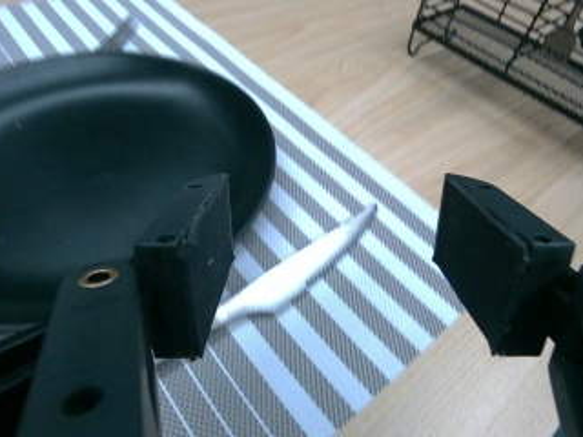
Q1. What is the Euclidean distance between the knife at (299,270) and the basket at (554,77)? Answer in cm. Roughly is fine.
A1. ~35 cm

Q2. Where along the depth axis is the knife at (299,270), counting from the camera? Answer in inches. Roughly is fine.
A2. ~9 in

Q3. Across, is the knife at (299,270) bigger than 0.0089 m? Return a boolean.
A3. true

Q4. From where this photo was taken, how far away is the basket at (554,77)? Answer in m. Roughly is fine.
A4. ~0.39 m

